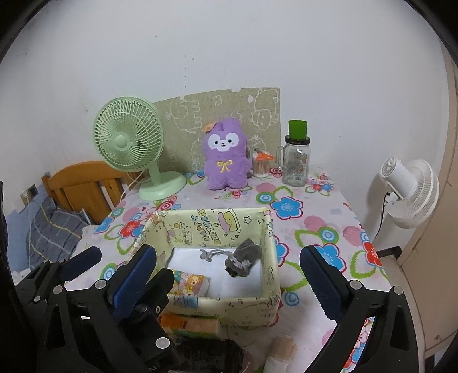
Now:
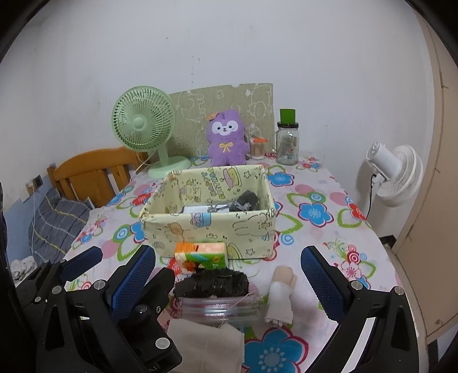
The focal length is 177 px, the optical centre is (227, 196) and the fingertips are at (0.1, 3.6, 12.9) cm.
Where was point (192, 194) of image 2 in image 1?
[181, 237]
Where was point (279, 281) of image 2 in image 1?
[276, 357]
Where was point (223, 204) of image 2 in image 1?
[219, 249]
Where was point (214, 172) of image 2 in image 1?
[207, 216]
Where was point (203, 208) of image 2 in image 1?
[195, 253]
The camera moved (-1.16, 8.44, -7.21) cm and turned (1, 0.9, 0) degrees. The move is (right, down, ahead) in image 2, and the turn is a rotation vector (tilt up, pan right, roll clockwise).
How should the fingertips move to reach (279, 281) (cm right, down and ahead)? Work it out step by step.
Match in image 1: (276, 357)
Lens distortion: too large to triangulate
Depth ~ 21.3 cm
Right of the camera ~ 7.0 cm
Down from the camera ~ 11.6 cm
Offset = (right, down, depth) - fingertips = (7.0, 11.6, 21.3) - (0.1, 3.6, 12.9) = (6.9, 8.0, 8.4) cm
Is that point where the fingertips would close? no
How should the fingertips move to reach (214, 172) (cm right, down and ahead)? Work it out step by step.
Match in image 1: (207, 216)
Lens distortion: small
Corrected for the turn = (207, 216) rotated by (-1, -0.9, 0) degrees = (204, 219)
Disparity in y = 219 - 172 = 47 px
Pixels from centre = 219 - 196 = 23 px
Depth = (focal length * move down - pixels from centre * move ahead) / disparity = (177 * 8.44 - 23 * (-7.21)) / 47 = (1493.88 - (-165.83)) / 47 = 1659.71 / 47 = 35.3 cm
Right of the camera = (x - centre x) * depth / focal length = (214 - 227) * 35.3 / 177 = -2.6 cm
Down from the camera = (y - centre y) * depth / focal length = (172 - 196) * 35.3 / 177 = -4.8 cm
Offset = (right, down, depth) - fingertips = (-2.6, -4.8, 35.3) - (0.1, 3.6, 12.9) = (-2.7, -8.4, 22.4) cm
Is that point where the fingertips would close? no
